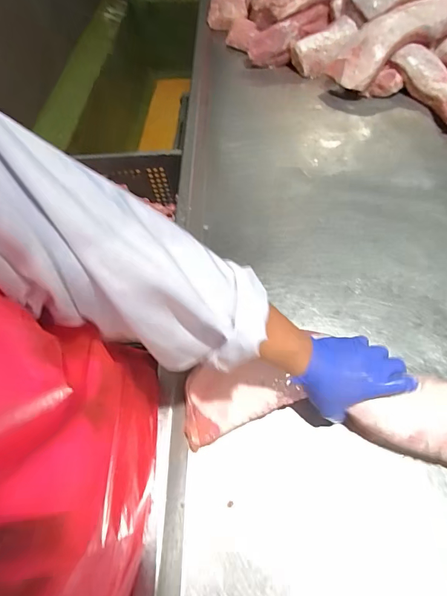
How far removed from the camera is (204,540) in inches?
18.61

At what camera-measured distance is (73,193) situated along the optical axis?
250mm

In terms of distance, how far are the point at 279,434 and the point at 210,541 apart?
15.0cm

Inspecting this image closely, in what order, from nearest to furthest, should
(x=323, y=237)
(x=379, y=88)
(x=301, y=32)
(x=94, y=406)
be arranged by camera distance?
(x=94, y=406) < (x=323, y=237) < (x=379, y=88) < (x=301, y=32)

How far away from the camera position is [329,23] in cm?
99.9

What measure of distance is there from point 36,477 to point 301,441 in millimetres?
361

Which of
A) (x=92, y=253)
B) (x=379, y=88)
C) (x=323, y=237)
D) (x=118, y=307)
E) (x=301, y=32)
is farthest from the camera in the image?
(x=301, y=32)

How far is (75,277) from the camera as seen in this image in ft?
0.867

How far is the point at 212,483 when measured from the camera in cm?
50.6

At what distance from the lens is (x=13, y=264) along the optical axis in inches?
8.99

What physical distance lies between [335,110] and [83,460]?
3.036 ft

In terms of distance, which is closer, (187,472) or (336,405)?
(336,405)

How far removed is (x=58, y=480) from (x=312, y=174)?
0.715 metres

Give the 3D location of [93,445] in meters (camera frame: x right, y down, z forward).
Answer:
(-0.104, 0.117, 0.315)

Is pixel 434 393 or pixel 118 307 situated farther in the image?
pixel 434 393

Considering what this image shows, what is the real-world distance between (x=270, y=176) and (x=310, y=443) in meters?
0.535

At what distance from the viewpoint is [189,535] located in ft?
1.559

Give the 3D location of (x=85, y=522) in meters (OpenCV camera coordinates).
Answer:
(-0.097, 0.158, 0.286)

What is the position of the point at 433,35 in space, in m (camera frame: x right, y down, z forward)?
(0.582, -0.729, 0.904)

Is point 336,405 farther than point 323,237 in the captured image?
No

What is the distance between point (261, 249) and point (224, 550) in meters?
0.450

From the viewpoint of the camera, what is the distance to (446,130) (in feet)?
2.823

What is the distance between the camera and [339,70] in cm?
87.2
